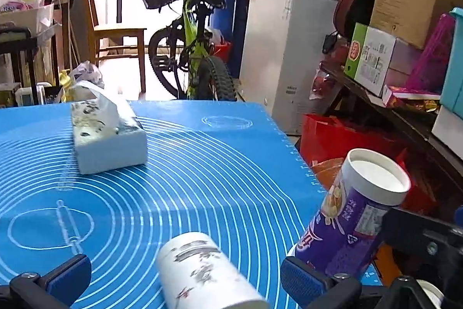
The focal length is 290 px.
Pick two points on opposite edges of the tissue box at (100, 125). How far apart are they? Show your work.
Actual span ≈ 8.1 cm
Opposite edges: (72, 130), (136, 120)
Span in pixels = sqrt((136 - 72)^2 + (130 - 120)^2) = 65 px
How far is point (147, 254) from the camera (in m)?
0.259
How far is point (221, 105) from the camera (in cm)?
54.9
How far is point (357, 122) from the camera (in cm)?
99.9
